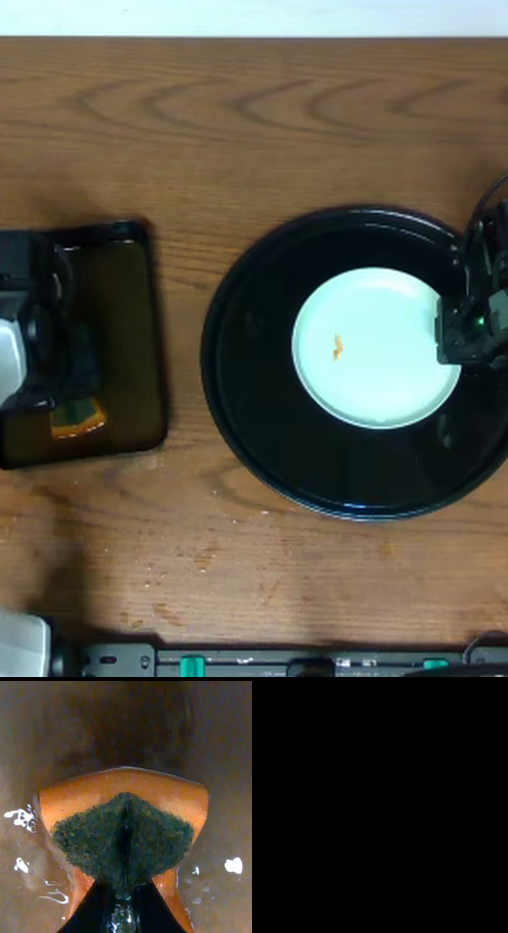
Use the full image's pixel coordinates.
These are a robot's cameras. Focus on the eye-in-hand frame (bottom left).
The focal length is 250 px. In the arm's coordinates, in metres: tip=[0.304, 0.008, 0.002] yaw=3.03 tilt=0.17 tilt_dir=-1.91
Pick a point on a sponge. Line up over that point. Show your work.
Sponge: at (123, 836)
Where the gripper would land: (120, 868)
Gap right in the picture ≈ 0.000 m
Gap up in the picture ≈ 0.026 m
Picture right, in the arm's axes = (cos(yaw), sin(yaw)) = (cos(3.03), sin(3.03)) = (-0.994, 0.111)
Picture up, in the arm's axes = (-sin(yaw), cos(yaw)) = (-0.111, -0.994)
Move = gap right × picture right + gap up × picture up = 0.000 × (-0.994, 0.111) + 0.026 × (-0.111, -0.994) = (-0.003, -0.026) m
Goal = tip + move = (0.304, 0.008) + (-0.003, -0.026) = (0.301, -0.018) m
Distance to move = √((-0.003)² + (-0.026)²) = 0.026 m
Already lined up (within 0.02 m)? 0.026 ≥ 0.02, so no
